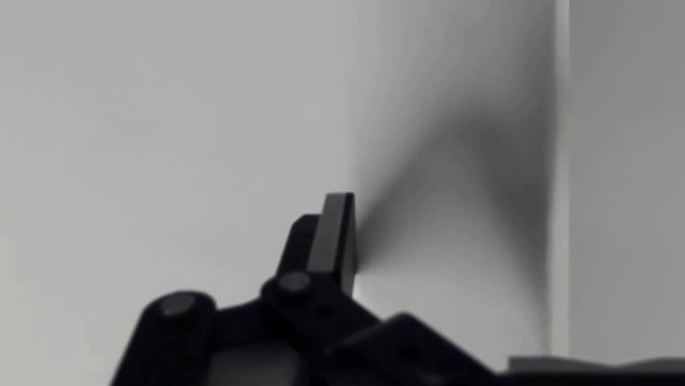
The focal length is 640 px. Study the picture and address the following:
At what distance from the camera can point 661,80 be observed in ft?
1.732

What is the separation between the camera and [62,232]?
1.496 feet

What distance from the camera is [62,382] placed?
1.358 feet

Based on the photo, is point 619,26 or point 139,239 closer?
point 139,239

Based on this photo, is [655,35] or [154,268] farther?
[655,35]

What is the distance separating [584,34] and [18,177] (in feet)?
1.566

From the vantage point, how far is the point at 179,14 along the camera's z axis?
544 mm

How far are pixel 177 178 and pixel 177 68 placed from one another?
0.101 m

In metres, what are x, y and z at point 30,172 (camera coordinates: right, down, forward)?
(-0.221, -0.016, 0.480)

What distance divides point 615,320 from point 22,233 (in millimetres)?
408

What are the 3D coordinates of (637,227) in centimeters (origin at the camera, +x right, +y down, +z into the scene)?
(22.1, 2.6, 46.2)

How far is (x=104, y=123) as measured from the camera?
0.495 m

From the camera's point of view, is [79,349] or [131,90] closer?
[79,349]

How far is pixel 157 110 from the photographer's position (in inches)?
19.61

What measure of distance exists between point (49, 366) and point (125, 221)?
0.099 meters

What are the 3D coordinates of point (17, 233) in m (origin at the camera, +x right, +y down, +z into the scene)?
(-0.218, 0.026, 0.458)

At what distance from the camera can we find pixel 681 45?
1.791ft

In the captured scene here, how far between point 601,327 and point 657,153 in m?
0.158

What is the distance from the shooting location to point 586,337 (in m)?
0.429

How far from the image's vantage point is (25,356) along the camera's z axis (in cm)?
42.1

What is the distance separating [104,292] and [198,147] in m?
0.116
